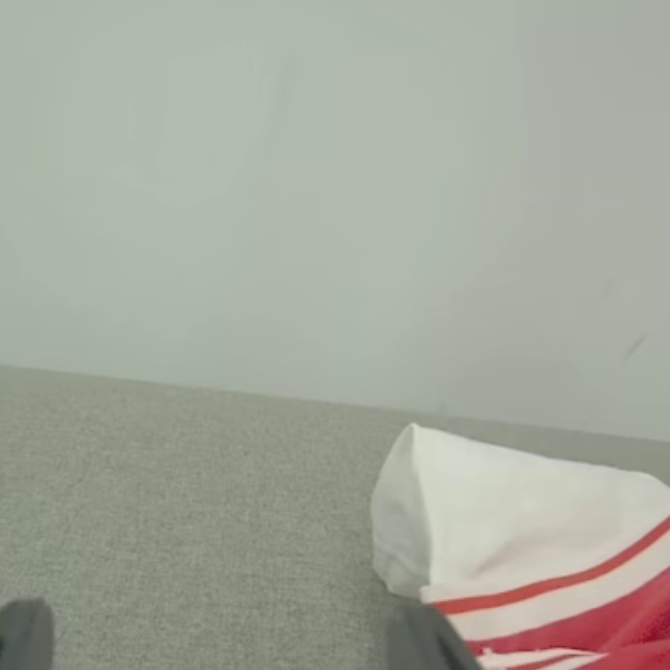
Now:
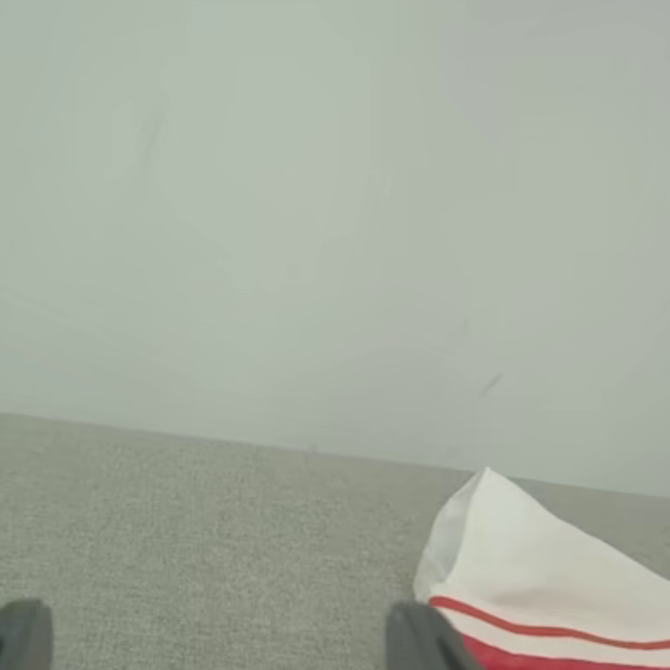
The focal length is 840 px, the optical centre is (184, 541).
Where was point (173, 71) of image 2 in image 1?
[307, 22]
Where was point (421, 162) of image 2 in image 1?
[569, 109]
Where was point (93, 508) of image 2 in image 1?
[247, 474]
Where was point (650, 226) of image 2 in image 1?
out of view
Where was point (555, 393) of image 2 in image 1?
out of view
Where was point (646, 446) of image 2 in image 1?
out of view
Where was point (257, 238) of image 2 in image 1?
[391, 195]
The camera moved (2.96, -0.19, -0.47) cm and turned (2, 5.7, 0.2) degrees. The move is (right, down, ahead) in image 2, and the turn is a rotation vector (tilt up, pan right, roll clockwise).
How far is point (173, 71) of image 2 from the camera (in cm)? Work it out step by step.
In image 1: (307, 22)
Lens distortion: too large to triangulate
Depth ~ 51.9 cm
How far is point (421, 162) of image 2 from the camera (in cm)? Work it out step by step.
In image 1: (569, 109)
Lens distortion: too large to triangulate
Depth ~ 54.4 cm
